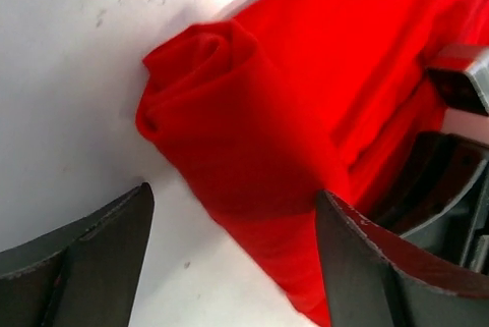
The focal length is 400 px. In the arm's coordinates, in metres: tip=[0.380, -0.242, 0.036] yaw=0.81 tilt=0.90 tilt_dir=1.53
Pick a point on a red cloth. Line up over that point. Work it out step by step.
Red cloth: pixel (274, 104)
Going straight down, the gripper lands at: (219, 191)
Gap right in the picture ≈ 0.008 m
Gap up in the picture ≈ 0.037 m
Picture right, in the arm's axes = (cos(yaw), sin(yaw)) = (cos(0.81), sin(0.81)) = (0.689, 0.724)
Picture up, in the arm's axes = (-sin(yaw), cos(yaw)) = (-0.724, 0.689)
Move = gap right × picture right + gap up × picture up = 0.008 × (0.689, 0.724) + 0.037 × (-0.724, 0.689) = (-0.021, 0.031) m
Goal = tip + move = (0.380, -0.242) + (-0.021, 0.031) = (0.359, -0.211) m
Distance to move = √((-0.021)² + 0.031²) = 0.037 m
Lined up before the move (within 0.02 m)? 0.037 ≥ 0.02, so no
